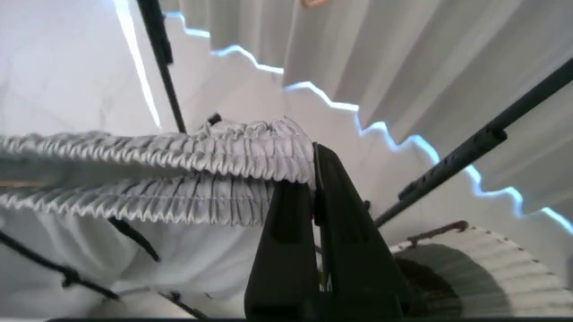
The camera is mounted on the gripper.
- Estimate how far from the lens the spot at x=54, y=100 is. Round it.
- 119 centimeters
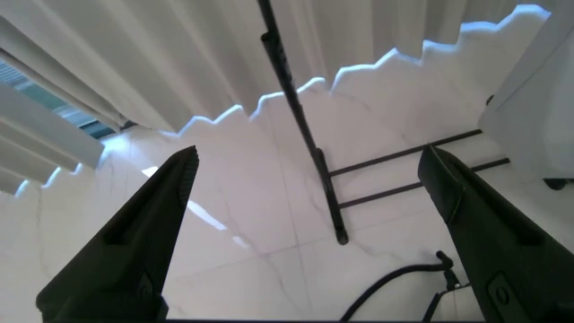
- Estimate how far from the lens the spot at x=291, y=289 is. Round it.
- 101 centimeters
